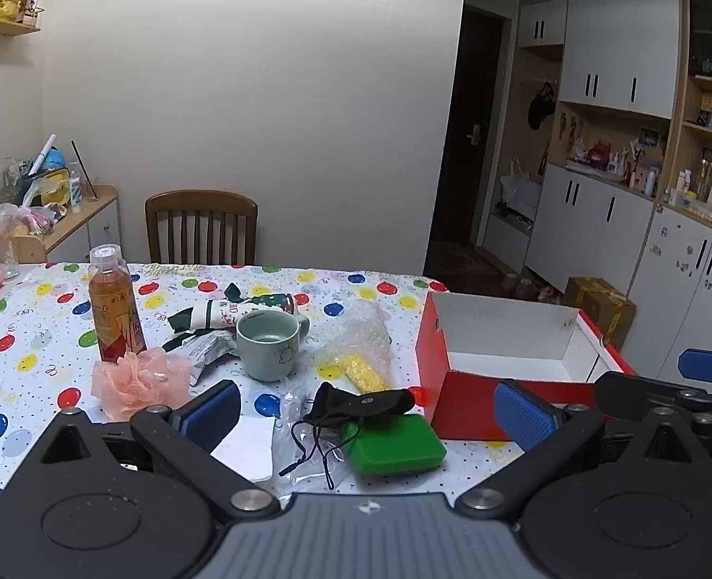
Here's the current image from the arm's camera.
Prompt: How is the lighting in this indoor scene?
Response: Fairly even but slightly dim

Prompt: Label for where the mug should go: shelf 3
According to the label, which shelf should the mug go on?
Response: Shelf 3

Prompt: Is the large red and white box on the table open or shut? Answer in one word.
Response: Open

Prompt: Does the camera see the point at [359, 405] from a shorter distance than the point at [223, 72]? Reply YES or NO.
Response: YES.

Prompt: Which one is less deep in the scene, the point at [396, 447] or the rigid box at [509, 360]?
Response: The point at [396, 447].

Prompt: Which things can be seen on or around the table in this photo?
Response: A bottle, a mug, a pink mesh puff, plastic packaging, a green item, a black item with cords, a red and white box and a wooden chair are in view.

